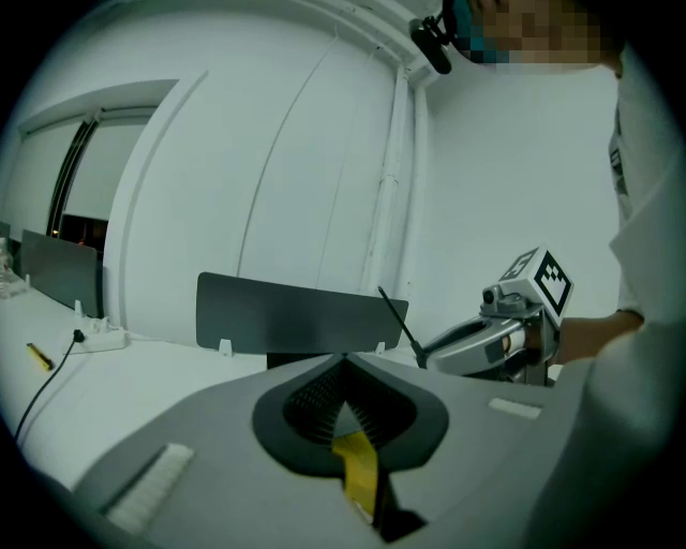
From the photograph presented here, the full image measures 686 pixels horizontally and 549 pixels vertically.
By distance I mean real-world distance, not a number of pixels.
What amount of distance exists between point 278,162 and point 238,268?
43.3 centimetres

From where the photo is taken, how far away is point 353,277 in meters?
0.732

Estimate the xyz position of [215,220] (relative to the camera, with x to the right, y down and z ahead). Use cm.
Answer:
(-44.1, -18.4, 46.1)

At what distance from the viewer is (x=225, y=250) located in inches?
19.20

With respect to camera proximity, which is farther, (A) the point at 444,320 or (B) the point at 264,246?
(A) the point at 444,320

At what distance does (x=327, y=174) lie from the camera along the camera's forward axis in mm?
628

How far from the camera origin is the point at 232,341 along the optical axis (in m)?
0.420

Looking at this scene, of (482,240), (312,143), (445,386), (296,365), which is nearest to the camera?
(445,386)

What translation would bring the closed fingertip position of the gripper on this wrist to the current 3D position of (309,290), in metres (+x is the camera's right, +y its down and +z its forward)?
(-0.118, 0.001, 0.399)

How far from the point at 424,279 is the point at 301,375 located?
1.007 meters

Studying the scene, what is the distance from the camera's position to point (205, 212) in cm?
44.0

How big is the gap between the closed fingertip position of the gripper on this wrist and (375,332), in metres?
0.600

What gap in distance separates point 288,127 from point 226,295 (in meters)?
0.702

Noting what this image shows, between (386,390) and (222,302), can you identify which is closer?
(386,390)

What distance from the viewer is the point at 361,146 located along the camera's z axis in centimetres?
68.5

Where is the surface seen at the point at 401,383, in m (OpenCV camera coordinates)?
(0.025, 0.049, 0.061)

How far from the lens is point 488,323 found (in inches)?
5.53

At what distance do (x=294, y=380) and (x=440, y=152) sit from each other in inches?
58.74

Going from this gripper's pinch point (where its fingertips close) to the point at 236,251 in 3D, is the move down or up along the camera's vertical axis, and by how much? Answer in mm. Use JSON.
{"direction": "up", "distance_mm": 130}

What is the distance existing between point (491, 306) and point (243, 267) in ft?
2.154

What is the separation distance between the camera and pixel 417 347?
0.148m

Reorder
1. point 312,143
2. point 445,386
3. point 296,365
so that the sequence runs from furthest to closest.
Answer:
point 312,143, point 296,365, point 445,386

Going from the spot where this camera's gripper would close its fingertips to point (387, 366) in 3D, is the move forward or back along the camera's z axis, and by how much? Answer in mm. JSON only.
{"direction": "back", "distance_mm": 25}

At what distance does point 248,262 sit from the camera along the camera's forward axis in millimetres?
532

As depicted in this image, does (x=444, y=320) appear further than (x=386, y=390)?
Yes

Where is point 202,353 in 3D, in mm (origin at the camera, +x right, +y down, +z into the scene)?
(-435, 247, 373)

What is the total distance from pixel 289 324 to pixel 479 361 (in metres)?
0.493
